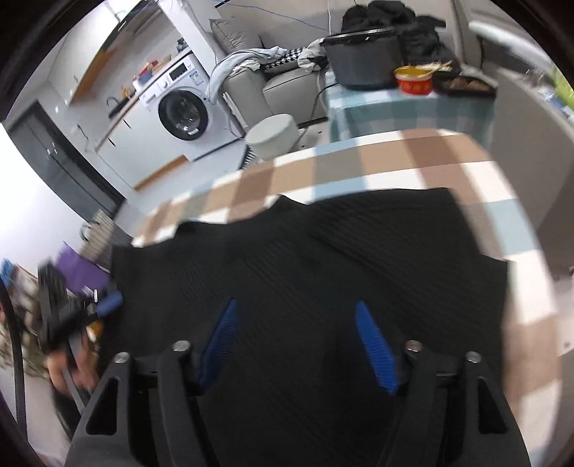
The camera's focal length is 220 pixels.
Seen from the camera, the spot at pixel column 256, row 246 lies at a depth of 22.1 centimetres.
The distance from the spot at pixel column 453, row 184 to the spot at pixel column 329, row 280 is 16.2 centimetres.
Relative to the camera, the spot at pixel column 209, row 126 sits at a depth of 141.5 centimetres.
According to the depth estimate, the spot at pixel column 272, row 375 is 14.3 centimetres from the camera.
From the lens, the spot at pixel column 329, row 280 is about 17.2 centimetres away.
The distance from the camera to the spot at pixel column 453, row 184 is 17.6 centimetres.
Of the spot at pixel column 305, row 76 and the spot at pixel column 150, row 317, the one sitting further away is the spot at pixel column 305, row 76.
